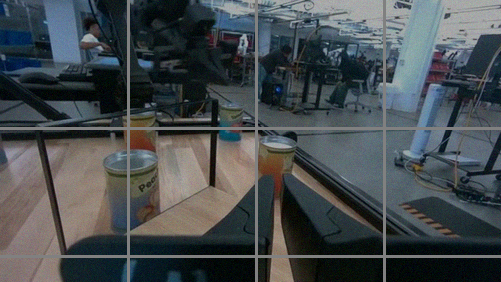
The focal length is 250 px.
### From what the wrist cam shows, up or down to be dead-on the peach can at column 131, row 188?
To face the peach can at column 131, row 188 head-on, the arm should shift in its camera frame down.

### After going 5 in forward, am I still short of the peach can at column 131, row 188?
yes

